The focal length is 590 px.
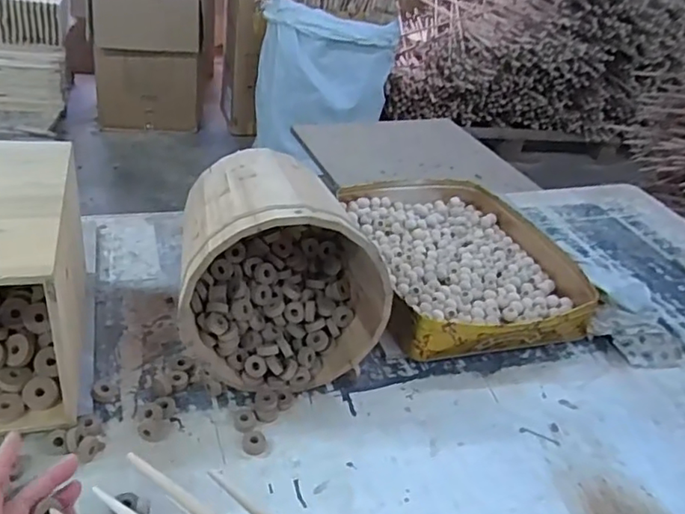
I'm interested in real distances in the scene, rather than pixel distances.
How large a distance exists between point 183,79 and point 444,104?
1108 millimetres

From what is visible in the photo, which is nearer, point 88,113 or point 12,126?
point 12,126

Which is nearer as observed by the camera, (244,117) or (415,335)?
(415,335)

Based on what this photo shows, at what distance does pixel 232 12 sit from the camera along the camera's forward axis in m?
2.322

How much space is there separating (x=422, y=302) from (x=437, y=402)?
0.503ft

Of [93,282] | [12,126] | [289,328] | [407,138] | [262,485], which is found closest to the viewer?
[262,485]

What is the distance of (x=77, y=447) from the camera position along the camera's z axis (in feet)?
1.813

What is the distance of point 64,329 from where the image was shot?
519 millimetres

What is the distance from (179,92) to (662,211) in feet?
6.079

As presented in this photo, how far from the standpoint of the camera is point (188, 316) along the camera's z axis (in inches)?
23.70

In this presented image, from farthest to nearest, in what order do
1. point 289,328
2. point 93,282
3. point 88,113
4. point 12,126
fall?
point 88,113 > point 12,126 > point 93,282 > point 289,328

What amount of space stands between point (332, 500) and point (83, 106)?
2.348 m

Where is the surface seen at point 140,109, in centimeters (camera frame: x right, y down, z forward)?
(-83.8, -61.2, 237.1)

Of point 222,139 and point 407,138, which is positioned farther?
point 222,139

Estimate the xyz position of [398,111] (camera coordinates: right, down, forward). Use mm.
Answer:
(233, -626, 2589)

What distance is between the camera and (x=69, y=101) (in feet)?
8.058

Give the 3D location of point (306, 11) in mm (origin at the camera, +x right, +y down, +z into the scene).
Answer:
(-128, -834, 2013)

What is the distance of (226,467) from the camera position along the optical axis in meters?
0.584

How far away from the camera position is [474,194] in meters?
1.021

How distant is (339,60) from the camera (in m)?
2.151

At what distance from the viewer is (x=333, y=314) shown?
0.702 m

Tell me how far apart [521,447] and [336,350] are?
0.229 metres

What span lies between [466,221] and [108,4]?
5.987 feet
